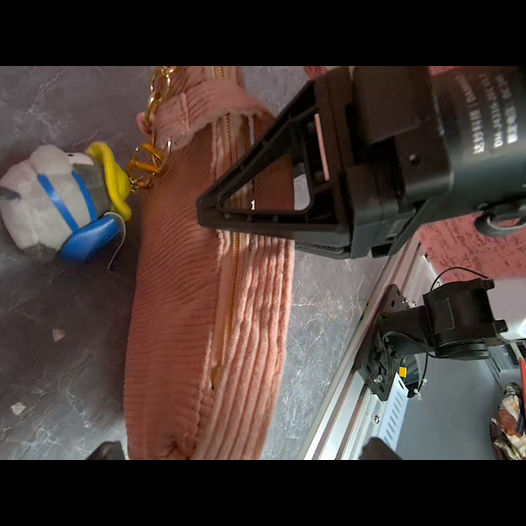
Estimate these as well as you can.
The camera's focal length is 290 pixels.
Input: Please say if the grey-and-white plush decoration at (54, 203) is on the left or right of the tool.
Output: left
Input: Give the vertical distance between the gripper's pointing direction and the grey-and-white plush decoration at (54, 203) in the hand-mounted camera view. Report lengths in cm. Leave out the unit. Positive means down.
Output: -5.0
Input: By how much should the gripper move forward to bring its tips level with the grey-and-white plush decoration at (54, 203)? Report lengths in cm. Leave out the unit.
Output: 12.6
